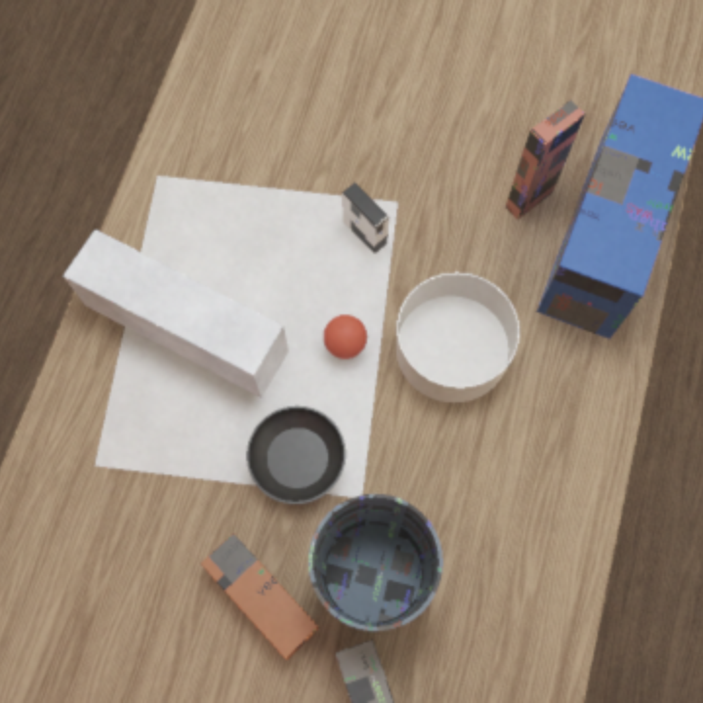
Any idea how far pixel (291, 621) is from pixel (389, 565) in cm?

10 cm

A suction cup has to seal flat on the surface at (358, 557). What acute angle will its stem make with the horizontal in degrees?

90 deg

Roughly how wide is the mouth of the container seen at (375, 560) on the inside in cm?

10 cm

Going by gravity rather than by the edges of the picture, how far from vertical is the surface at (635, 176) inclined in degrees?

90 deg

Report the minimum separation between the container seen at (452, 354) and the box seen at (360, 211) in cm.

7 cm

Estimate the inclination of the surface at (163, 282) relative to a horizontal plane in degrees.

0 deg

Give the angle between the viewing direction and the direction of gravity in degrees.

19 deg

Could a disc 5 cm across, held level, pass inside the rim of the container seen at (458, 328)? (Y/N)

Y

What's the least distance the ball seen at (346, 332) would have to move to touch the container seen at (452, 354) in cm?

3 cm

